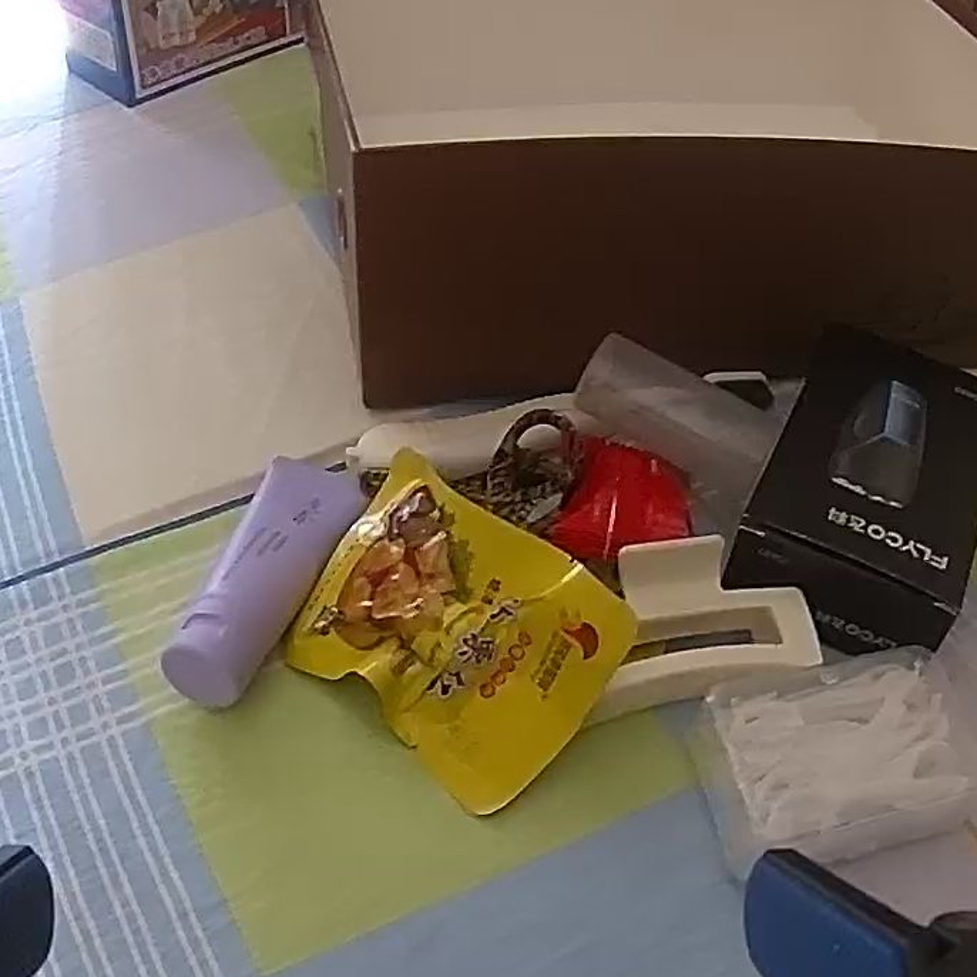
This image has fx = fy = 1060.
Operator: Do you know how wide the purple tube is? Reply in plain English.
Robot: I'd put it at 3.4 centimetres.
Operator: Depth estimate for the brown box near (709,145), please. Reply in plain English.
Robot: The depth is 33.4 centimetres.
Operator: What's the range from the camera to the yellow snack pouch? Reply in plain English.
Robot: Somewhere near 31.7 centimetres.
Operator: How far does the black carton lie from the point of view of this shot? Reply in plain English.
Robot: Close to 33.4 centimetres.
